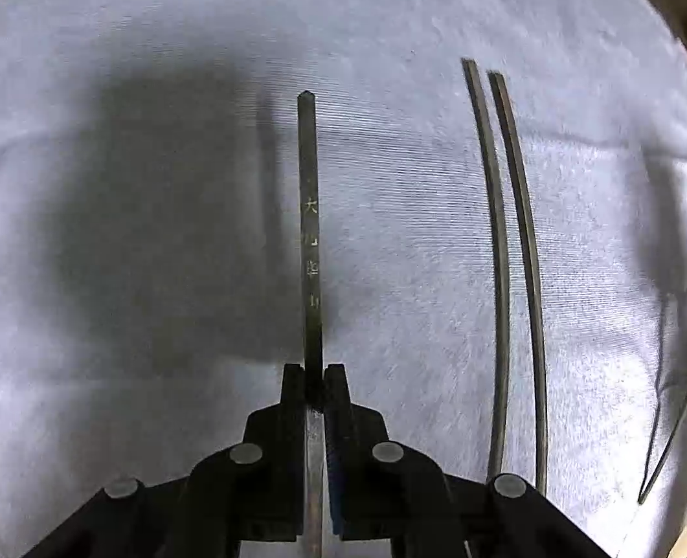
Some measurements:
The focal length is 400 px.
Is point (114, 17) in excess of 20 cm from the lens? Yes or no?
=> No
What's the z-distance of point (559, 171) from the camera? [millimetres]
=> I'd estimate 163 mm.
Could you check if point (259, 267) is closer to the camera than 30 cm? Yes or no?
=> Yes
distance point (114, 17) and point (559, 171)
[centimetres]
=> About 20.6 cm.
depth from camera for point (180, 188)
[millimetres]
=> It's 119 mm away.
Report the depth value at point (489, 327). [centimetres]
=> That's 14.5 cm.
